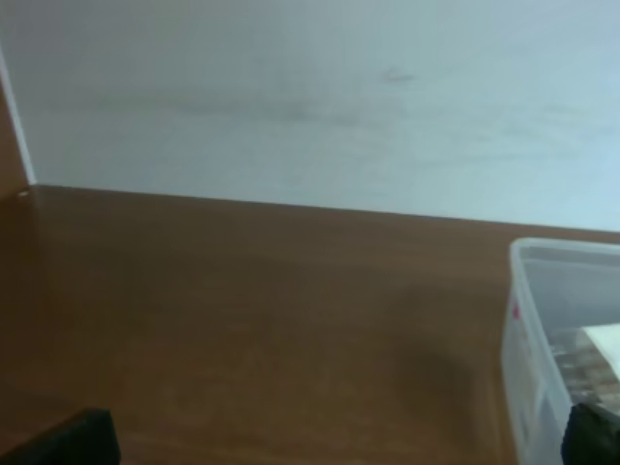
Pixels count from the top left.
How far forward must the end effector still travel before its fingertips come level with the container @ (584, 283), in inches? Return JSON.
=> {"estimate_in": 9.2}
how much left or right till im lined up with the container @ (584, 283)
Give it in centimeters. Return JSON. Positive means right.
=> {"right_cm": 17.6}
